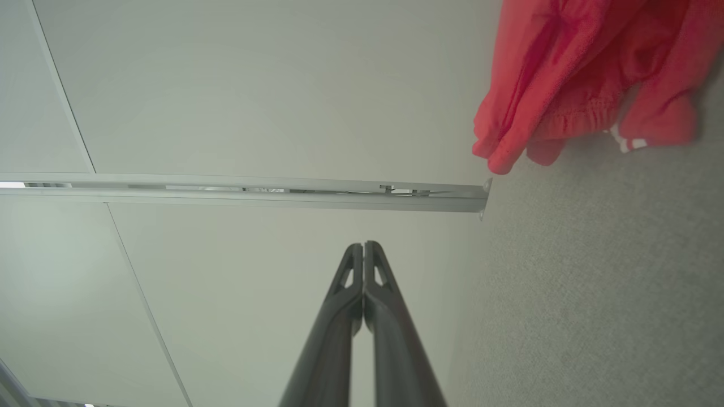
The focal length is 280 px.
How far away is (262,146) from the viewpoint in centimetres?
67.2

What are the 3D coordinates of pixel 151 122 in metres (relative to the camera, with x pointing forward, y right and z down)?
(0.662, -0.509, -0.251)

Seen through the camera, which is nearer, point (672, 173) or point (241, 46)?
point (672, 173)

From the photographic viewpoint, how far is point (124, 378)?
99.7 cm

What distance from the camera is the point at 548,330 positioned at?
0.729ft

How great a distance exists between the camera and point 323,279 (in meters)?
0.81

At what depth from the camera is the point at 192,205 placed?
0.75 m

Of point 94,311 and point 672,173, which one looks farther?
point 94,311

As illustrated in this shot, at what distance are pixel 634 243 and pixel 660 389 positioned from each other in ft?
0.24

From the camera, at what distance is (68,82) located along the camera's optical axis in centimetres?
62.9

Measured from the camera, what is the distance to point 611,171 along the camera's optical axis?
0.542 feet

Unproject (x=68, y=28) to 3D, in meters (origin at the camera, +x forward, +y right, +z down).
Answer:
(0.577, -0.655, -0.442)

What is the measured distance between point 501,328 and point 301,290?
62.1 centimetres

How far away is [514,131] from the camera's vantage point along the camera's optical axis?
166 mm

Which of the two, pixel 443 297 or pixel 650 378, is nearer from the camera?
pixel 650 378

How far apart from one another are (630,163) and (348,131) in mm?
559

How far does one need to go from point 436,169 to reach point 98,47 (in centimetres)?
81.8
